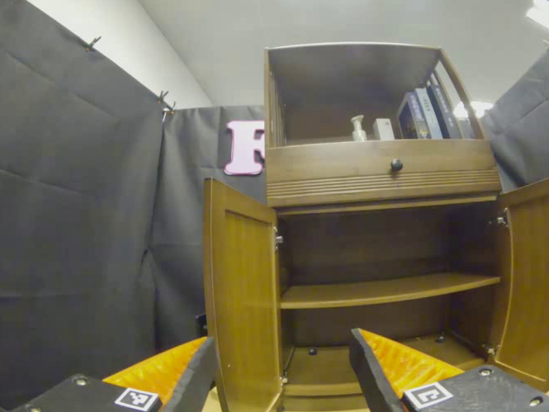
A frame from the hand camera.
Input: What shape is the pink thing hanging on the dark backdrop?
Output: The letter F
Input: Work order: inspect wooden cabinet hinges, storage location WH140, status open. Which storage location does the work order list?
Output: The storage location listed is WH140.
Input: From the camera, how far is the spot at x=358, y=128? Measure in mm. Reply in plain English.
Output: I'd say 869 mm.
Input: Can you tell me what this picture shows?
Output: A two-fingered gripper with orange pads faces a brown wooden cabinet with its lower doors open, a drawer above them and some books on top, in front of dark fabric curtains.
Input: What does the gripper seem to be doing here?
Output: It seems to be working at a wooden cabinet whose doors are open.
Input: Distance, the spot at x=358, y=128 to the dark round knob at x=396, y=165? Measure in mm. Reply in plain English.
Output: Just about 384 mm.
